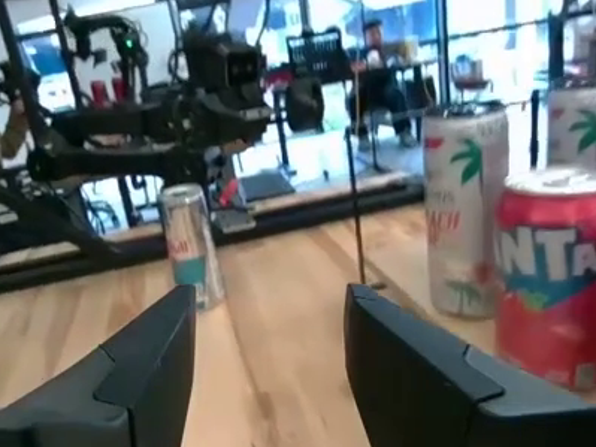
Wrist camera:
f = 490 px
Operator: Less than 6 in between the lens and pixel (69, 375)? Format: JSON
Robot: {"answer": true}
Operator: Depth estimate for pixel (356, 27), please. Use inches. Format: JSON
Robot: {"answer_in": 138.3}
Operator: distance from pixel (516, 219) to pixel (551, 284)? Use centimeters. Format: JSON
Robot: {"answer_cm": 3.7}
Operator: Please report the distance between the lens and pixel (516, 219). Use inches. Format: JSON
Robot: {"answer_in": 10.4}
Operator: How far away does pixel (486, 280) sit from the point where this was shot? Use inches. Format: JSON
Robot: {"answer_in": 13.3}
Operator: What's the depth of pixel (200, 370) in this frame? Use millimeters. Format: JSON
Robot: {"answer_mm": 436}
